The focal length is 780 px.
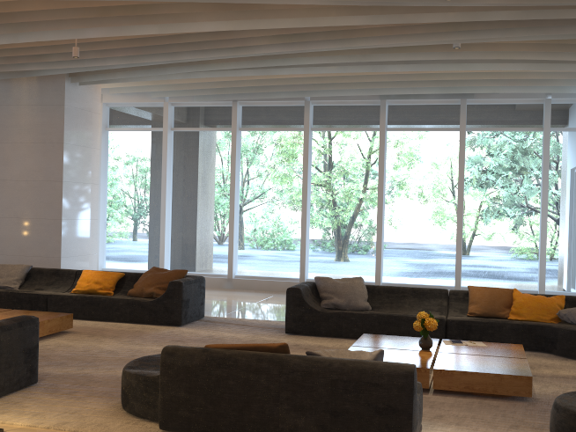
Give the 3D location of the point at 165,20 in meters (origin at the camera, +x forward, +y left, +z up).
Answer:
(8.80, 1.39, 2.21)

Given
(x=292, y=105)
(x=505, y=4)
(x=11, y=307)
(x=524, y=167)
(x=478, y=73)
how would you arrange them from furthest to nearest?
(x=292, y=105) > (x=524, y=167) > (x=478, y=73) > (x=11, y=307) > (x=505, y=4)

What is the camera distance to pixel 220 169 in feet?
48.6

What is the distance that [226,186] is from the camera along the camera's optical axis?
1479 cm

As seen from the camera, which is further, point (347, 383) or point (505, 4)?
point (505, 4)

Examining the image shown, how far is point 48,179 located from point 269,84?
4089mm

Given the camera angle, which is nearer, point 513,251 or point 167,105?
point 513,251

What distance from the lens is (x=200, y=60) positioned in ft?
34.6

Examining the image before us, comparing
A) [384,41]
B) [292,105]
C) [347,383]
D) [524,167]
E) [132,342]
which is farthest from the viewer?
[292,105]

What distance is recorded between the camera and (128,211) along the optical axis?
15282mm

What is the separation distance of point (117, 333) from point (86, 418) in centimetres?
372

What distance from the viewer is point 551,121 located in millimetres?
13407

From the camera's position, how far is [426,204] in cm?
1391

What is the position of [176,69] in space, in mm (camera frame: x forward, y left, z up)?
(11578, 1657, 2185)

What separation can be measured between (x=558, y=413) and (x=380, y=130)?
9429mm

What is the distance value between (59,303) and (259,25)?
4440 millimetres

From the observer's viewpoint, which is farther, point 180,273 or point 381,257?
point 381,257

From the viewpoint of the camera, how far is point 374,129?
1404 cm

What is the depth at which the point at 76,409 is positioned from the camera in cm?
567

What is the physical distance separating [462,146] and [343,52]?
4.01m

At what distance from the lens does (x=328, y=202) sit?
564 inches

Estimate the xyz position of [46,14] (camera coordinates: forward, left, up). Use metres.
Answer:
(9.12, 2.84, 2.37)

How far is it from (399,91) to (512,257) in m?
3.47
